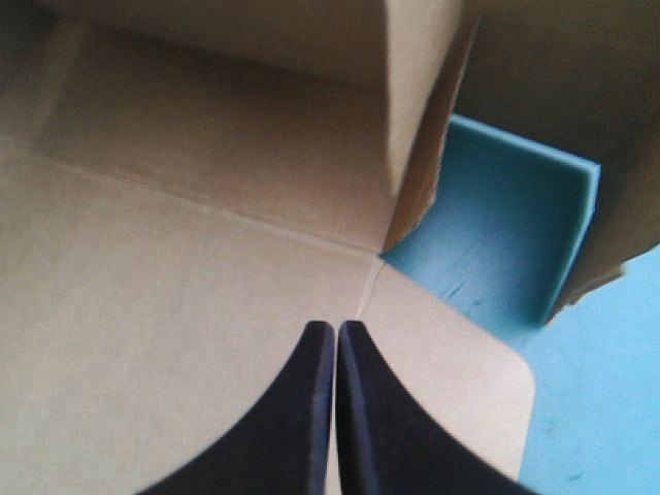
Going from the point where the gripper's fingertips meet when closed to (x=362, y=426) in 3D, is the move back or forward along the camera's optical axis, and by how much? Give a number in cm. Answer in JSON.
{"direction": "back", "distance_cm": 4.6}

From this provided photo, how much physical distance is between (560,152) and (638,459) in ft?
0.54

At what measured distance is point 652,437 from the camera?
249 mm

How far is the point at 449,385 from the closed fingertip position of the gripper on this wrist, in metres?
0.16

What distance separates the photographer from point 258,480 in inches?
2.41

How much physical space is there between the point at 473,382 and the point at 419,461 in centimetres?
21.3

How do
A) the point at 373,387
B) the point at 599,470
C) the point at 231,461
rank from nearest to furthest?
the point at 231,461
the point at 373,387
the point at 599,470

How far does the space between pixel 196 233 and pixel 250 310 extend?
57 millimetres

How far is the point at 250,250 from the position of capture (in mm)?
294

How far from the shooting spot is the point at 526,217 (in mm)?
288

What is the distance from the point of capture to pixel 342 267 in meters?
0.29

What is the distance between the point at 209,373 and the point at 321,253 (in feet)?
0.29

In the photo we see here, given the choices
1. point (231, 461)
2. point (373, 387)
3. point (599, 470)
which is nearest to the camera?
point (231, 461)

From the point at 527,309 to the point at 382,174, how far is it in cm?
10.9

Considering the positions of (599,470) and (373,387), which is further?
(599,470)

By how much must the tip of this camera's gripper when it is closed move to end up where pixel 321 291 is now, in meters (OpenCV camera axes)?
(-0.006, 0.006, 0.161)

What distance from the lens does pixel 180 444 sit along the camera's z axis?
0.26 m

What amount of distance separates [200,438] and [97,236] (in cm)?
13.1

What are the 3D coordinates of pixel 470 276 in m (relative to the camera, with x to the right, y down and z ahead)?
(0.078, 0.029, 0.280)

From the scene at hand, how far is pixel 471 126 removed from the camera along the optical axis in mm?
308

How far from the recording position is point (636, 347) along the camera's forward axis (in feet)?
0.86

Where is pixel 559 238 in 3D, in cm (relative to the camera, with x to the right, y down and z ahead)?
(12.7, 0.8, 28.3)

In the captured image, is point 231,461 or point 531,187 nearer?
point 231,461

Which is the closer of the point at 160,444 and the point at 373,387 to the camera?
the point at 373,387

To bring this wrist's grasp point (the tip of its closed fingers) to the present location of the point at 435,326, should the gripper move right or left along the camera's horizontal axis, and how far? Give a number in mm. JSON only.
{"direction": "right", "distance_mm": 56}

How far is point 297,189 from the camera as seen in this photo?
303 millimetres

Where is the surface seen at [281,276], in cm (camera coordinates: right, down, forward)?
(-2.7, 3.0, 28.8)
